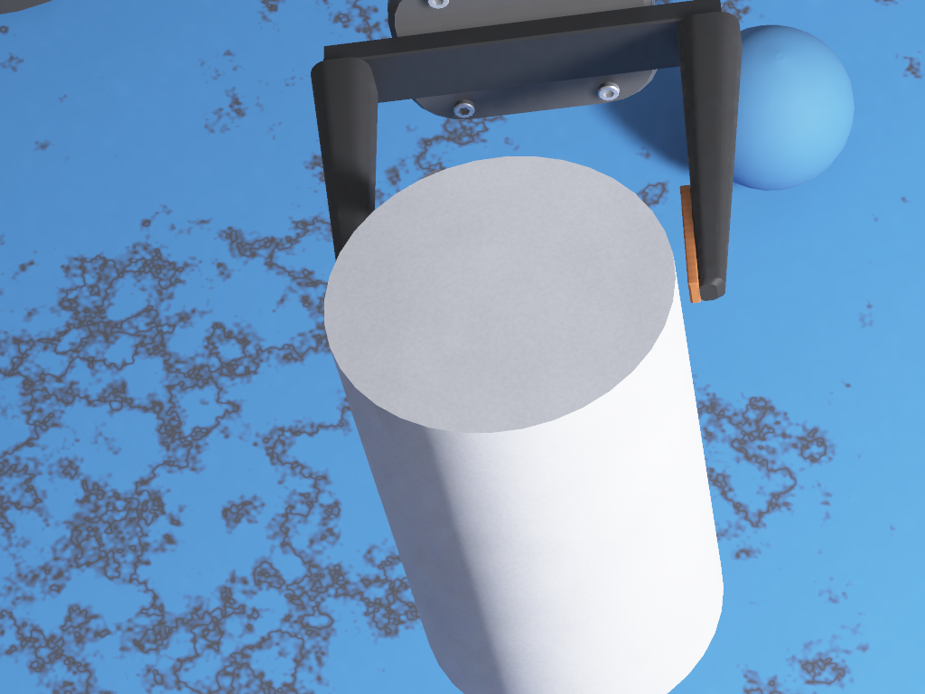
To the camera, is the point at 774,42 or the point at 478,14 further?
the point at 774,42

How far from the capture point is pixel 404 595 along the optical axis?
0.80 m

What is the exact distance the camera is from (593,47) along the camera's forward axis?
0.56m

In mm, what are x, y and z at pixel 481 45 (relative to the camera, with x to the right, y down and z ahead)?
(4, -68, 563)

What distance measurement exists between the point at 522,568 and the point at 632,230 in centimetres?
6.7

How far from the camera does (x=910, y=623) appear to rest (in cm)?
79.2

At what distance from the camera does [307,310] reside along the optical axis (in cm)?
85.1

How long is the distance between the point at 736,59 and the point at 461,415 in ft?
0.48

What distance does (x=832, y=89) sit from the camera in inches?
33.08

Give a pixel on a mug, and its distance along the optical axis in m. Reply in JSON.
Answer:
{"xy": [532, 426], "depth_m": 0.438}

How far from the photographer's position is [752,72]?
83.7 cm

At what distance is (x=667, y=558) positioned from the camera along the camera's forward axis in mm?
489

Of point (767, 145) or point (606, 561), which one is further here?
point (767, 145)

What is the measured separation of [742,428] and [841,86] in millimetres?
121

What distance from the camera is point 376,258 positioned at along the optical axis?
468 millimetres

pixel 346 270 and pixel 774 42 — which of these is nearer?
pixel 346 270

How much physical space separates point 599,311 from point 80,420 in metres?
0.41

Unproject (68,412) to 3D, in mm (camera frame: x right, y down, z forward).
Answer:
(-131, 22, 830)
